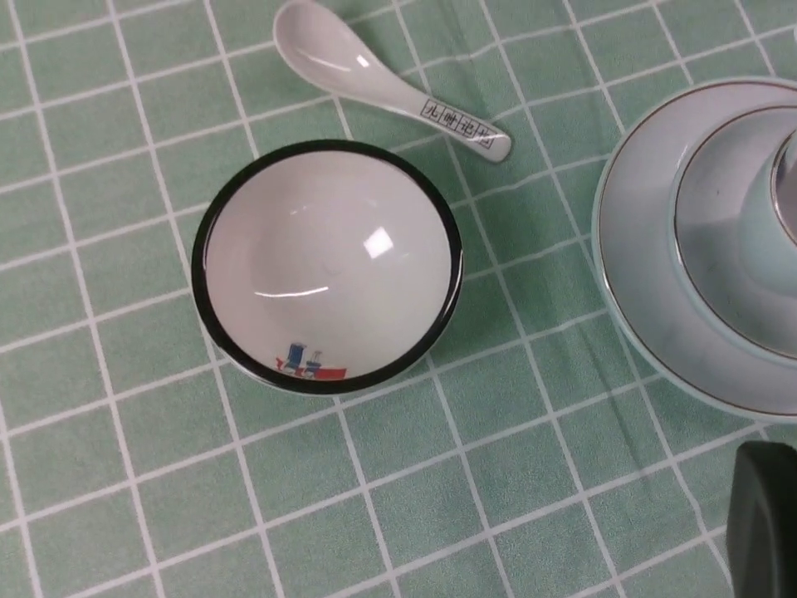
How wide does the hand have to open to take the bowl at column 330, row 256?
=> I'd put it at 11.4 cm.
